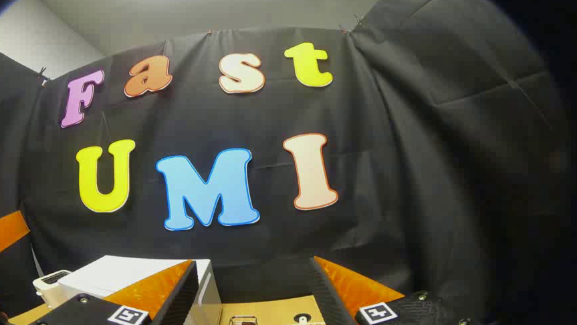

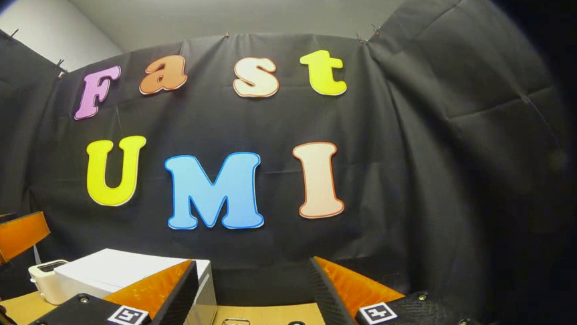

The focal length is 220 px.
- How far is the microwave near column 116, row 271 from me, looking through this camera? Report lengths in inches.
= 13.8
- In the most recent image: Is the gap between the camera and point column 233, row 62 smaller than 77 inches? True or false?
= true
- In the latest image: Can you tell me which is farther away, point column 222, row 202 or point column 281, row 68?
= point column 281, row 68
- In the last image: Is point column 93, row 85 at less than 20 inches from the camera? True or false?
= false
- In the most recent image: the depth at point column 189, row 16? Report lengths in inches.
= 53.1
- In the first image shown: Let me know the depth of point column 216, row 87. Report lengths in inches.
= 29.4
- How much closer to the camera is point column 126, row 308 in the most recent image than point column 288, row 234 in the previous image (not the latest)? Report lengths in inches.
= 26.3
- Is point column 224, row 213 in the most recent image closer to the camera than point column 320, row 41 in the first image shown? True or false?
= true
